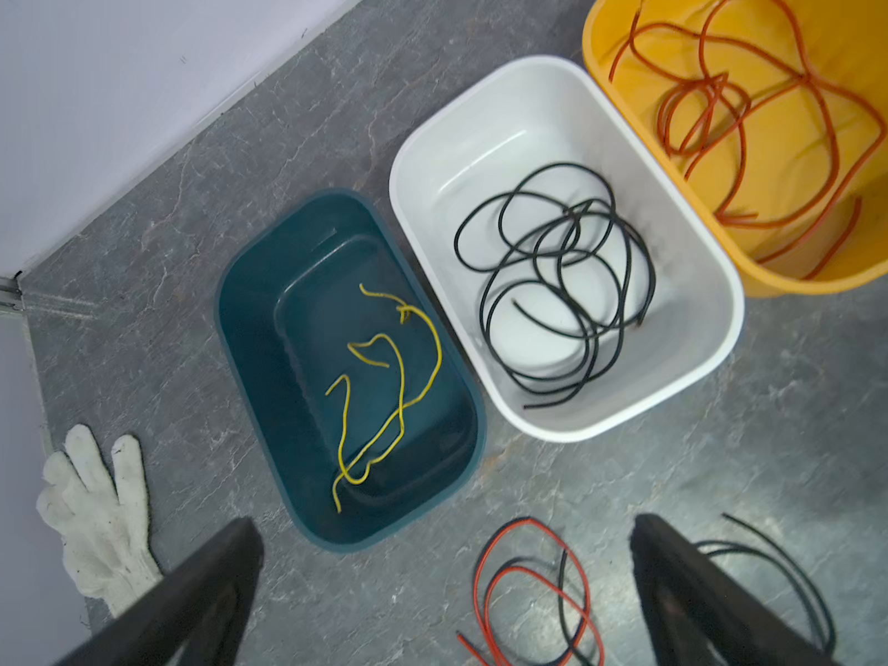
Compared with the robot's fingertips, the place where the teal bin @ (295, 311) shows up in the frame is higher.
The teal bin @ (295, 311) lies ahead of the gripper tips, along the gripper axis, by 0.28 m.
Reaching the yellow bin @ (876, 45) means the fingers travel 0.29 m right, 0.13 m up and 0.23 m forward.
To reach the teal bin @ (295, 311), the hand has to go left.
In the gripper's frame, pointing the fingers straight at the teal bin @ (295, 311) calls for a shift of 0.14 m left and 0.06 m down.
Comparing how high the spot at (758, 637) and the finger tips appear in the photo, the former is lower.
